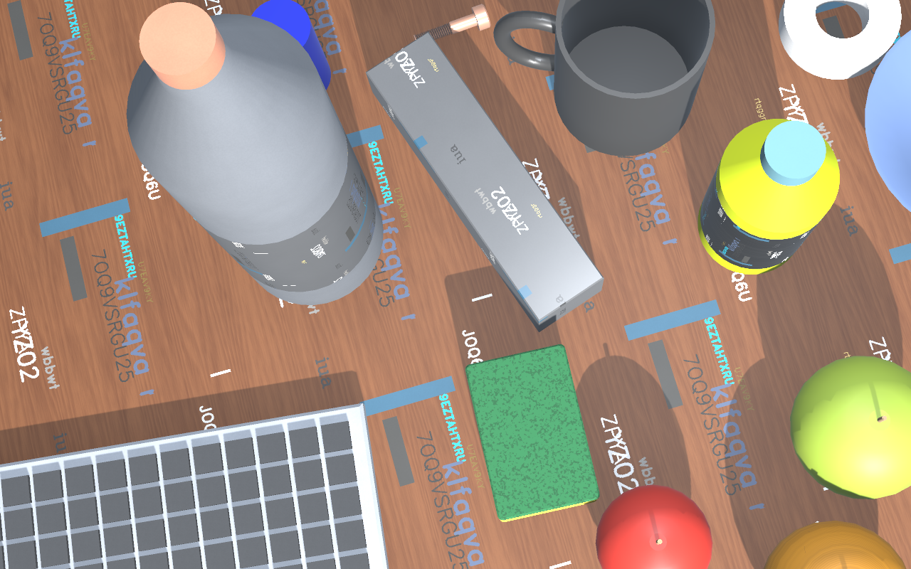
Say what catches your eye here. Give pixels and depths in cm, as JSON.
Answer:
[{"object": "bolt", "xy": [462, 23], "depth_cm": 83.2}, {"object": "mug", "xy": [620, 62], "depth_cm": 82.8}]

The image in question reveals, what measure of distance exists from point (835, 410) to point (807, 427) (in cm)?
2.0

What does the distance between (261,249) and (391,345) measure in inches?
6.13

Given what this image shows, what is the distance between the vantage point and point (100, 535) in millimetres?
778

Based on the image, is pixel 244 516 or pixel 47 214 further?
pixel 47 214

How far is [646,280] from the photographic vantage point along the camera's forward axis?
0.80 metres

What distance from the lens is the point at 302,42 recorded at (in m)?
0.77

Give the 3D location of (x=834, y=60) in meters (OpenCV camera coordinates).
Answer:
(0.227, -0.134, 0.804)

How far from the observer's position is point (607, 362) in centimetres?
79.4

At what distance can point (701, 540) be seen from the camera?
72.1 cm

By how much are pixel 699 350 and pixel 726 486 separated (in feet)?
0.26

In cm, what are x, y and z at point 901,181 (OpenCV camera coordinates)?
(26.2, -6.1, 78.9)

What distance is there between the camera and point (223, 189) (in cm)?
57.9

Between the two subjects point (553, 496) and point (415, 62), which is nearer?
point (553, 496)

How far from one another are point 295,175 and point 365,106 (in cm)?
25.4

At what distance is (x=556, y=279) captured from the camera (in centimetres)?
76.8

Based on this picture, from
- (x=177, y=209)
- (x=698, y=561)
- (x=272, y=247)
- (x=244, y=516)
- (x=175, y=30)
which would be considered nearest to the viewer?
(x=175, y=30)

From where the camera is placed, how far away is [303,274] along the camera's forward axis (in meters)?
0.73
